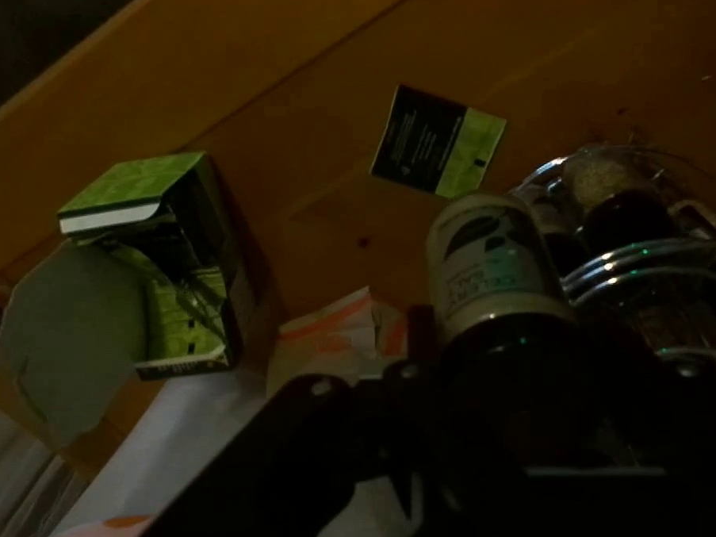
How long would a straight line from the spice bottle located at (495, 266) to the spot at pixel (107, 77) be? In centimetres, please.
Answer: They're about 33.5 centimetres apart.
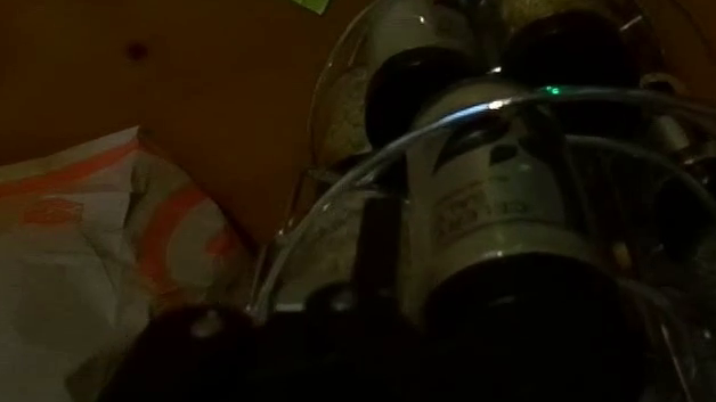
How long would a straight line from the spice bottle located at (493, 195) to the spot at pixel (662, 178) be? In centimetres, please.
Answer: They're about 9.9 centimetres apart.
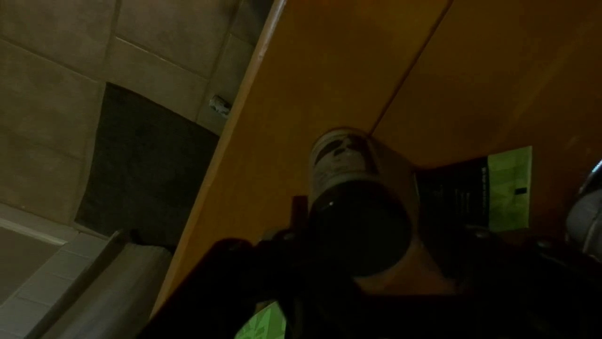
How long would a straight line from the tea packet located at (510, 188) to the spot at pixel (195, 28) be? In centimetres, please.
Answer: They're about 103.6 centimetres apart.
